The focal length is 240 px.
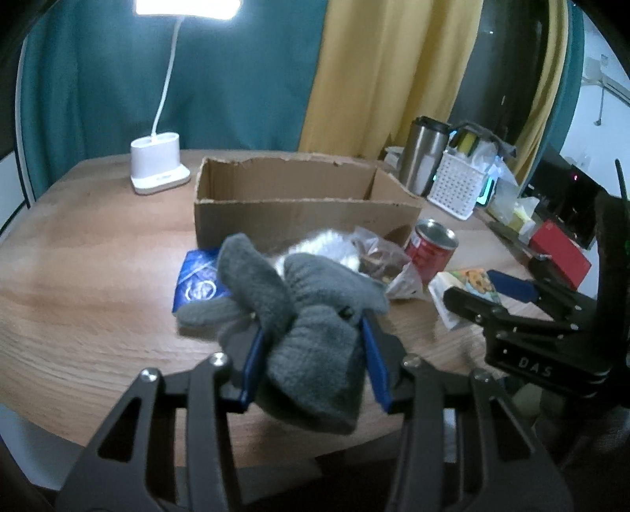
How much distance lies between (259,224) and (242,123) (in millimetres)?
397

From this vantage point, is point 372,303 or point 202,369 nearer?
point 202,369

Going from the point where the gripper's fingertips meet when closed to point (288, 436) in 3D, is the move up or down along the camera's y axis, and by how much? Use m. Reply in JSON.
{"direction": "down", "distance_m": 0.084}

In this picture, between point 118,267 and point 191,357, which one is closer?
point 191,357

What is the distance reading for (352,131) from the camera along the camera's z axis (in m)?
0.563

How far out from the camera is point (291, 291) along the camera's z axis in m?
0.113

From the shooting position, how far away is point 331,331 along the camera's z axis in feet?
0.323

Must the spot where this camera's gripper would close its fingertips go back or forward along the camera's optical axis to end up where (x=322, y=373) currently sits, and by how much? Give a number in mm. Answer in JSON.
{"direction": "back", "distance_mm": 44}

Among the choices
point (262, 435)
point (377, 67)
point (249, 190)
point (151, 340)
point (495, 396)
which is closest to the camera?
point (495, 396)

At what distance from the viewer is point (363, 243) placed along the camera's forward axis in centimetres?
23.8

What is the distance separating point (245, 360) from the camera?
7.7 cm

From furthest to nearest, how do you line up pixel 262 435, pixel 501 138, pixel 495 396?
1. pixel 501 138
2. pixel 262 435
3. pixel 495 396

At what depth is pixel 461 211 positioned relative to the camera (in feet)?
1.399

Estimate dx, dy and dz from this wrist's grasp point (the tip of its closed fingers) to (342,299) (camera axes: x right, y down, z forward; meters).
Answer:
(0.013, -0.014, -0.017)

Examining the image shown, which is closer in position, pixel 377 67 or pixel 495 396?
pixel 495 396

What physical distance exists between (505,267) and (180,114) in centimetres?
73.6

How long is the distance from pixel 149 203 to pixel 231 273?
0.283 meters

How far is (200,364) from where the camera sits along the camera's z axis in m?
0.071

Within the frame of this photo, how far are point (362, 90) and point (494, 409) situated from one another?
0.619m

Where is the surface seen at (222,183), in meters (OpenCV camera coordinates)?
(-0.124, -0.095, 0.294)

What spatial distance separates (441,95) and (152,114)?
2.495 ft

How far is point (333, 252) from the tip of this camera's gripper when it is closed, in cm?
6.6

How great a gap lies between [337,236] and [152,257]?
0.633ft

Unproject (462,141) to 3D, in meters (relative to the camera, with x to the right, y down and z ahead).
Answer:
(0.308, -0.238, 0.397)

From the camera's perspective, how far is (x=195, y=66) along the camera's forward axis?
13.57 inches

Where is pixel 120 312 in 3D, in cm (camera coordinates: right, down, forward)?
(-17.2, 5.1, 15.8)

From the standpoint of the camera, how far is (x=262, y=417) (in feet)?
0.433
